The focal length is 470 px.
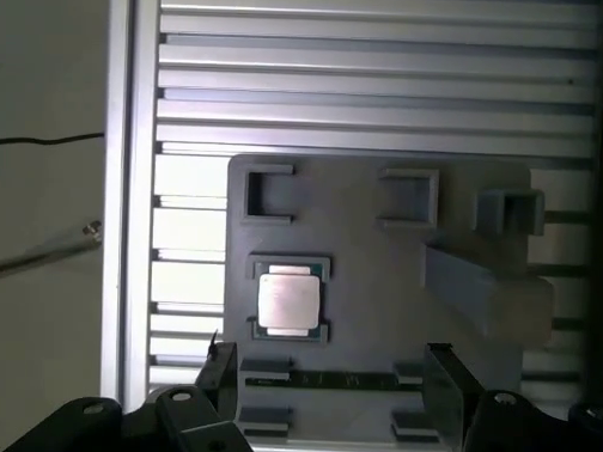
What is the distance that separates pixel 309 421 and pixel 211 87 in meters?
0.255

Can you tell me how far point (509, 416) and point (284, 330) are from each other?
24.6cm

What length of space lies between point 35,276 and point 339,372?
1103 millimetres

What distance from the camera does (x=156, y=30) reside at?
1.108 ft

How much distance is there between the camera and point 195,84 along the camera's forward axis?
0.341 metres

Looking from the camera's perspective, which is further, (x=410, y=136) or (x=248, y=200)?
(x=410, y=136)

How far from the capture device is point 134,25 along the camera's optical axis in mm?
340

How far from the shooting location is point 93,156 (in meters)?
1.174

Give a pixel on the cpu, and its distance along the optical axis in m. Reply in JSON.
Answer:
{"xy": [290, 303], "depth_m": 0.329}

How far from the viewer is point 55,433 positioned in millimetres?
88

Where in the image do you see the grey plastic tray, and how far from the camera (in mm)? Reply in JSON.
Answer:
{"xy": [389, 220], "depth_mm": 312}

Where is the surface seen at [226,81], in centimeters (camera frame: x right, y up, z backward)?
(-5.5, 10.5, -34.1)

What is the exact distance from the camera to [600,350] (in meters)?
0.337

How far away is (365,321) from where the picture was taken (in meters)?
0.345

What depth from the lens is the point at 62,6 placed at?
115.6 cm

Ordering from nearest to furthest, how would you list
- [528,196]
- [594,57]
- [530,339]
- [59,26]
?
[530,339]
[528,196]
[594,57]
[59,26]

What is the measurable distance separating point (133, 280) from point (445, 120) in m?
0.258

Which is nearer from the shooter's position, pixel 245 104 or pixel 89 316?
pixel 245 104

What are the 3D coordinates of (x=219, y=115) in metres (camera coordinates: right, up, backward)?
(-0.060, 0.081, -0.343)
